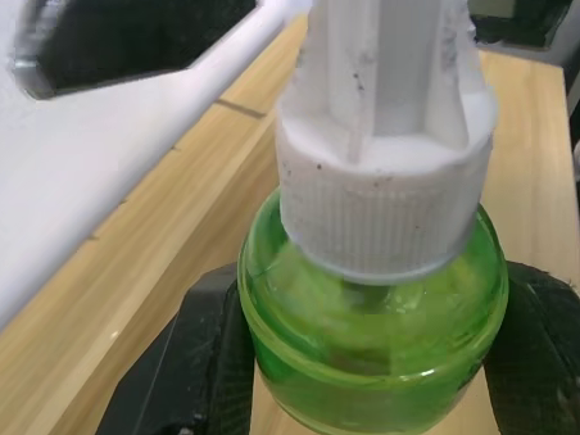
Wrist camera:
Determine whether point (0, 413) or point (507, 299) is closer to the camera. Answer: point (507, 299)
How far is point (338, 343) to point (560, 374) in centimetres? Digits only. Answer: 2.8
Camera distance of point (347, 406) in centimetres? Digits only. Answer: 7.0
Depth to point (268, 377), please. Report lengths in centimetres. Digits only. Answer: 7.7
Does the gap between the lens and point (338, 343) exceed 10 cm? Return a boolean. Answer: False
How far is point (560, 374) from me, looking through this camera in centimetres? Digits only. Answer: 5.9
